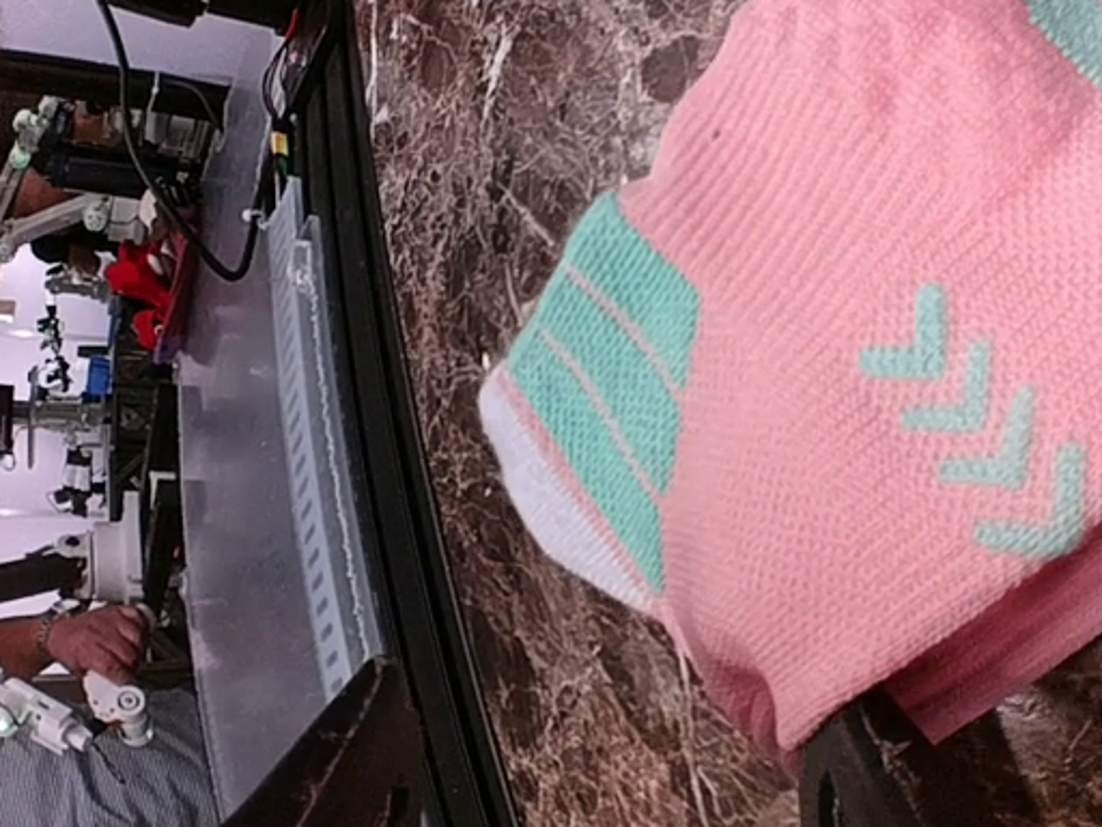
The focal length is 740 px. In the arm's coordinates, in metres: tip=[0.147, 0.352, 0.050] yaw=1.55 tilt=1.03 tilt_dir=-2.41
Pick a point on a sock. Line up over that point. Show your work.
Sock: at (954, 274)
Spot straight below the gripper: (725, 652)
Gap right in the image ≈ 0.032 m
Gap up in the image ≈ 0.045 m
Image right, in the arm's axes = (cos(yaw), sin(yaw)) = (cos(1.55), sin(1.55)) = (0.021, 1.000)
Image up, in the arm's axes = (-sin(yaw), cos(yaw)) = (-1.000, 0.021)
Move = gap right · image right + gap up · image up = 0.032 · (0.021, 1.000) + 0.045 · (-1.000, 0.021) = (-0.044, 0.033) m
Goal = tip + move = (0.147, 0.352) + (-0.044, 0.033) = (0.103, 0.385) m
Distance to move = √((-0.044)² + 0.033²) = 0.055 m
Already lined up (within 0.02 m)? 0.055 ≥ 0.02, so no
